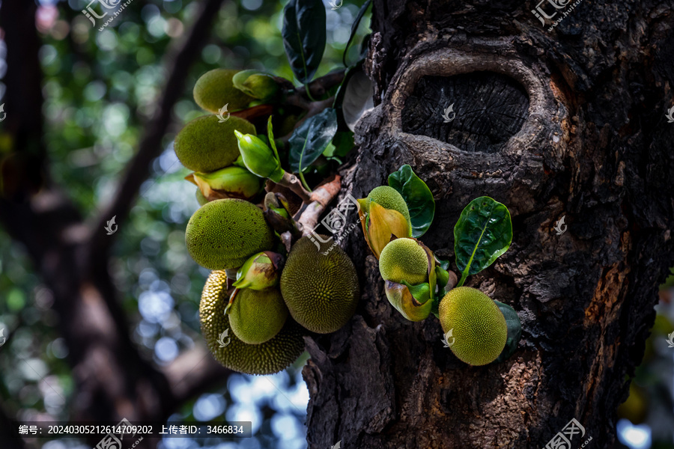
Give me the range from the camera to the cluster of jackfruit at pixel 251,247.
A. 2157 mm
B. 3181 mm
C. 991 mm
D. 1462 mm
C

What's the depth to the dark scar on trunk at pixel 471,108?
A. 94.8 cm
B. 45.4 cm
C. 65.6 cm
A

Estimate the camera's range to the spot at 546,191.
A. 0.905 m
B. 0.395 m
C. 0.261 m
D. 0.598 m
A

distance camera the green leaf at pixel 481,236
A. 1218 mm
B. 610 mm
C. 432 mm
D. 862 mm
D

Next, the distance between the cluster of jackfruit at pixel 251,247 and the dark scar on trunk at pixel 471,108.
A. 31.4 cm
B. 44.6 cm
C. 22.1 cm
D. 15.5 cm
A

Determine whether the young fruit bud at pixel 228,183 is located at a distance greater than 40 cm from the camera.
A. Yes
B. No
A

